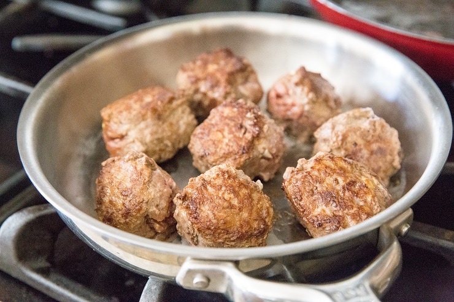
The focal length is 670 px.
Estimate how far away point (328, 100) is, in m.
0.52
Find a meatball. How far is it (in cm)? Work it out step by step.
Pixel: (332, 193)
Endpoints: (282, 187), (391, 198)
Size in pixels = √((391 - 282)² + (198 - 187)²) = 110 px
Real size ≈ 7.0 cm
Distance from the camera = focal length × real size / size in pixels = 670 × 7.0 / 110 = 42.6 cm
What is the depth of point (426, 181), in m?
0.41
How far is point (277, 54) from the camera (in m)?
0.60
